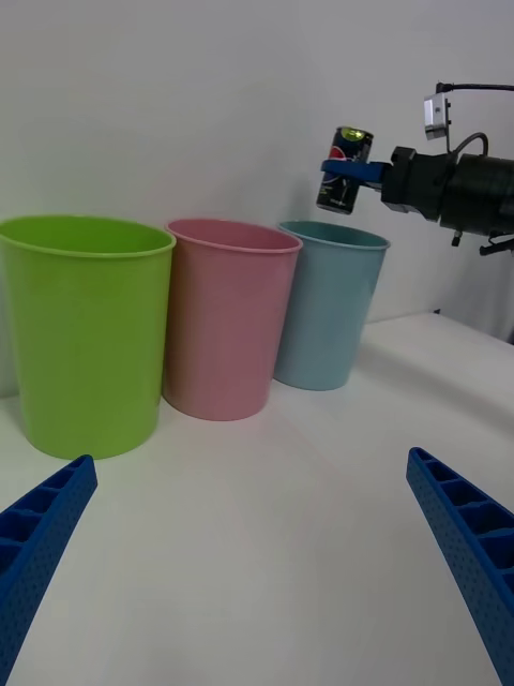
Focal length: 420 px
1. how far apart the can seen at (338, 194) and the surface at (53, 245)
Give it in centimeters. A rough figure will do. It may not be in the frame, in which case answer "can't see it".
Somewhere around 34 cm.
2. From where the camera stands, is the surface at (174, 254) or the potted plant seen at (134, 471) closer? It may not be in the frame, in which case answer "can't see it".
can't see it
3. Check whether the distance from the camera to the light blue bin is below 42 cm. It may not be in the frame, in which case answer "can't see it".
Nope.
